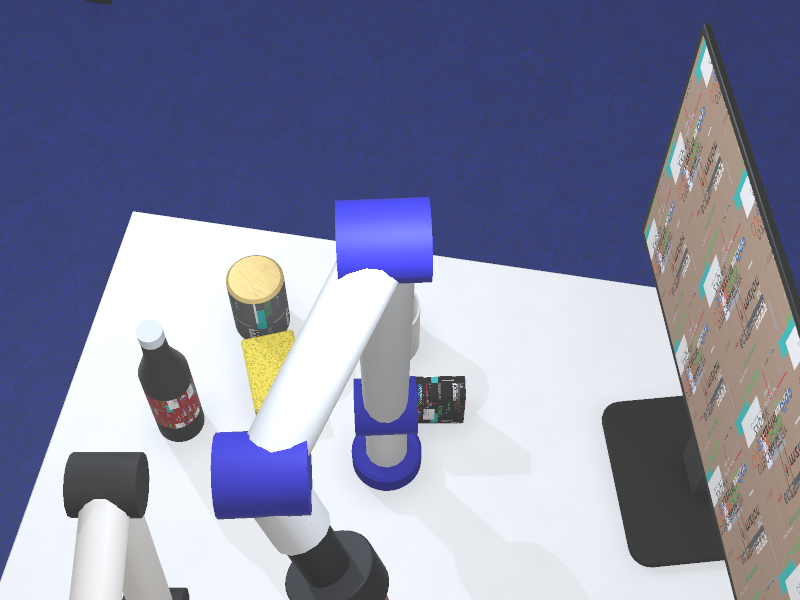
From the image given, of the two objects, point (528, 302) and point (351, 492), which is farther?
point (528, 302)

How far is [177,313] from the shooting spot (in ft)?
5.358

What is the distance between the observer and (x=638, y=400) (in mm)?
1552

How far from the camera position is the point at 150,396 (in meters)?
1.434

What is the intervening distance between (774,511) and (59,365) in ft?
5.660

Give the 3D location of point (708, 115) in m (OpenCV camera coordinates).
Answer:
(0.324, -0.194, 1.263)

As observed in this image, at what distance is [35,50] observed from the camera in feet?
9.778

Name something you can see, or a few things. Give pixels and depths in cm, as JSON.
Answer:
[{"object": "box", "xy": [441, 399], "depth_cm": 148.8}, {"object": "can", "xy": [258, 296], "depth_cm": 151.8}]

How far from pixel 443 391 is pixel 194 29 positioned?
5.955ft

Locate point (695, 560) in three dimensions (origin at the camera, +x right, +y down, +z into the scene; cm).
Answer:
(35.4, 31.2, 144.2)

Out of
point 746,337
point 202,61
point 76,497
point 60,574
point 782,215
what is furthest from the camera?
point 202,61

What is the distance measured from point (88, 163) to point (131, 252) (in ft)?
3.904

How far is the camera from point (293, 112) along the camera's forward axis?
2875mm

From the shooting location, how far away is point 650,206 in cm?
152.4

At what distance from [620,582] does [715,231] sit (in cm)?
44.6

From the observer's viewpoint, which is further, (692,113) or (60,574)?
(60,574)

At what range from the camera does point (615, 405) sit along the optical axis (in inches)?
60.97

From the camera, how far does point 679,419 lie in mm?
1538
